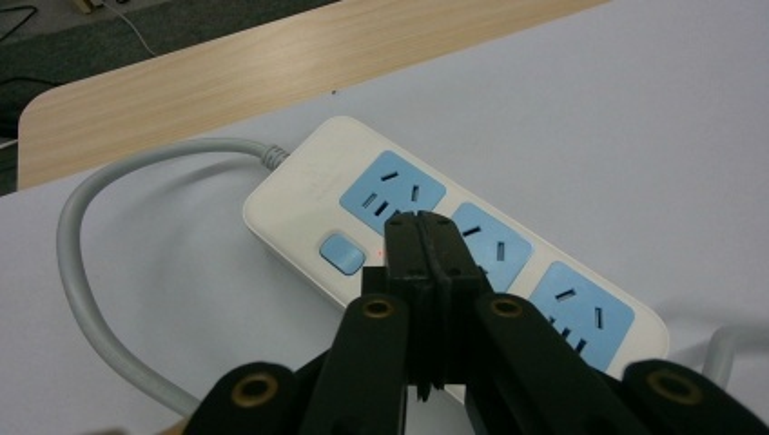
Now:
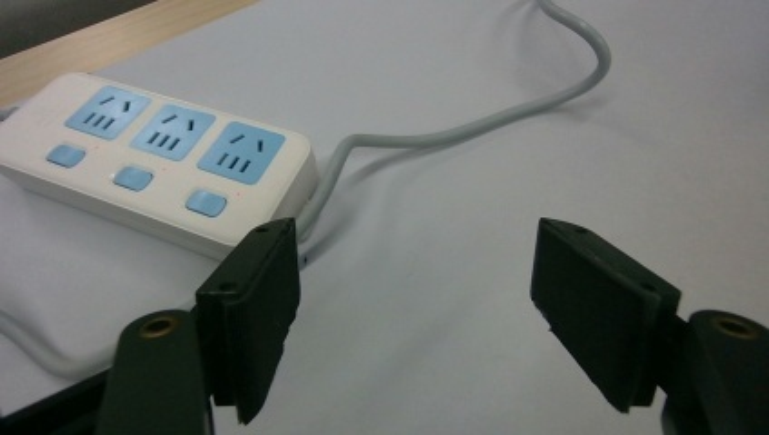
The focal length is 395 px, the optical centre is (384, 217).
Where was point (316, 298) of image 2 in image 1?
out of view
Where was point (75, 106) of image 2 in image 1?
[351, 173]
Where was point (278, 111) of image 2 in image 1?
[572, 214]
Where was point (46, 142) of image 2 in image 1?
[318, 223]
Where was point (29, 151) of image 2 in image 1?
[298, 231]
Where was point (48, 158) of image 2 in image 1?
[320, 251]
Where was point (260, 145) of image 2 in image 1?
[599, 317]
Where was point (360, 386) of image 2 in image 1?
out of view
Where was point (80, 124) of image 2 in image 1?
[359, 206]
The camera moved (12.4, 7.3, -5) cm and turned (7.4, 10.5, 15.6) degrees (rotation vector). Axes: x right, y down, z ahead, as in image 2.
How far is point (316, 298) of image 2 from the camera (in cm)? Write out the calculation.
In image 1: out of view, so can't triangulate
Depth by eye ≈ 19.0 cm
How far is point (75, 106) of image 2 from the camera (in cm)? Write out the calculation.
In image 1: (351, 173)
Lens distortion: small
Corrected for the turn = (351, 173) rotated by (-7.4, -10.5, -15.6) degrees = (273, 244)
Shift in x = 273 - 75 = 198 px
Pixels from centre = 273 - 384 = -111 px
Depth = (focal length · move right - pixels from centre · move ahead) / shift = (395 · 12.4 - (-111) · (-5)) / 198 = (4898 - 555) / 198 = 4343 / 198 = 21.9 cm
